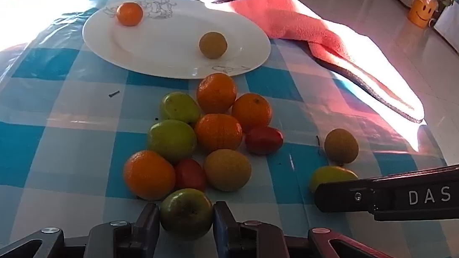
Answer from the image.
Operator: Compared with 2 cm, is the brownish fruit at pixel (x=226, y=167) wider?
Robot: yes
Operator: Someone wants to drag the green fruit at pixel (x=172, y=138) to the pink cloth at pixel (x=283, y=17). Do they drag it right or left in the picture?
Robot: right
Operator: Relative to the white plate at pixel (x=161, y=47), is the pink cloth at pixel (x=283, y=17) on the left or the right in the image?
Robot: right
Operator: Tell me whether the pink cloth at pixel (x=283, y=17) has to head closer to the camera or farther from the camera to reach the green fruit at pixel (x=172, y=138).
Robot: closer
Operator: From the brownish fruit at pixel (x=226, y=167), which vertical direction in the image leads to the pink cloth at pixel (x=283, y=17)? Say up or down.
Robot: up
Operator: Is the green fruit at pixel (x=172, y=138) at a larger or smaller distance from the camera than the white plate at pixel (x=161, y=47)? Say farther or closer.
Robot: closer
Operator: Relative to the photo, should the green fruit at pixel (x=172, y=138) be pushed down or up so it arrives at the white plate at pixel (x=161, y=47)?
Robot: up
